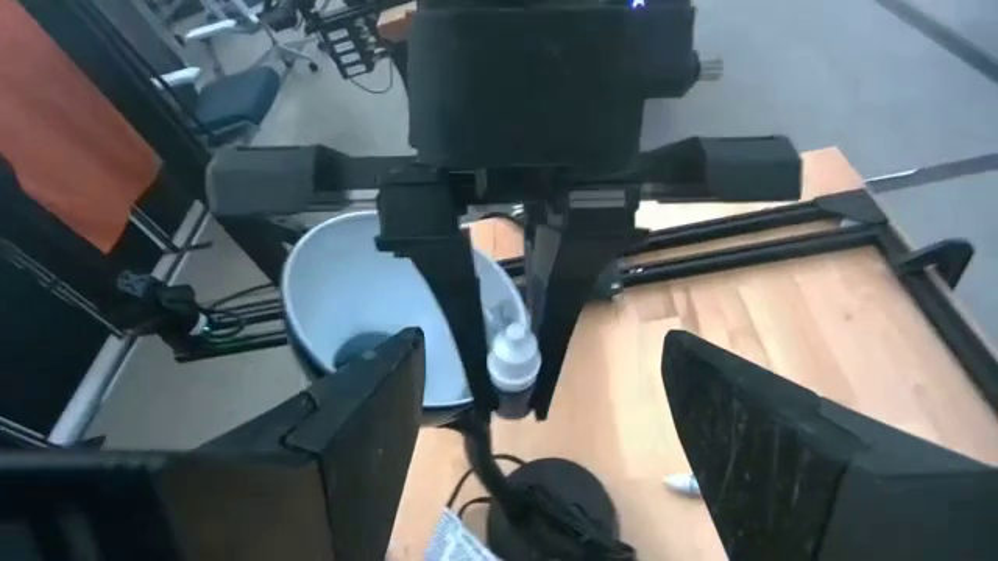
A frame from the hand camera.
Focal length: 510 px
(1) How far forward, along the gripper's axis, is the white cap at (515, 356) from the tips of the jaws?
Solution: 0.05 m.
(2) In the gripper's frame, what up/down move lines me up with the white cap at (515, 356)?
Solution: Down by 0.03 m.
